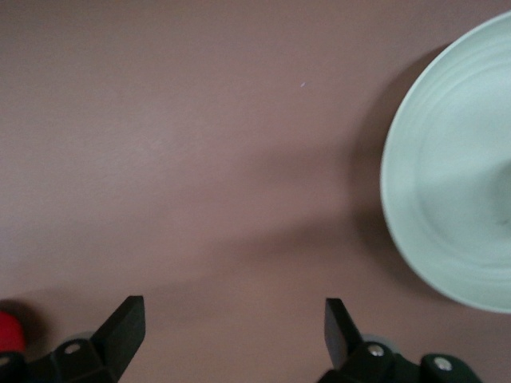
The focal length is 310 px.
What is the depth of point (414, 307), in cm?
27.3
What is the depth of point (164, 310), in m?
0.287
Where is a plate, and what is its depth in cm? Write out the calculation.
Position in the image: (445, 163)
Opposite edges: (445, 49), (445, 294)
Span in the image = 294 - 49 = 245 px
Physical span ≈ 18.7 cm
Distance = focal length · physical span / span in the image = 310 · 18.7 / 245 = 23.7 cm
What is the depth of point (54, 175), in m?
0.272
